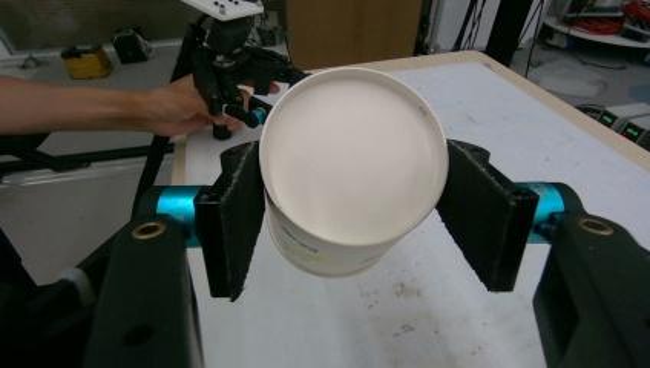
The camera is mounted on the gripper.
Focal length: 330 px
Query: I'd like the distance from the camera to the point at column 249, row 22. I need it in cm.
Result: The depth is 34.2 cm.
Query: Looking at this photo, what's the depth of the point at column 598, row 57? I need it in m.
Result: Somewhere near 2.197 m.
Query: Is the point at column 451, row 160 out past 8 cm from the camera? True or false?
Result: True.
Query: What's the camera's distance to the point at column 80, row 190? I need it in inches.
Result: Maybe 46.1 in.
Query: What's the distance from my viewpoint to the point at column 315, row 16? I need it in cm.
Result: 154.9 cm from the camera.
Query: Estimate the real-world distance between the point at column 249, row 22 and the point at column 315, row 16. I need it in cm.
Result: My estimate is 135.5 cm.
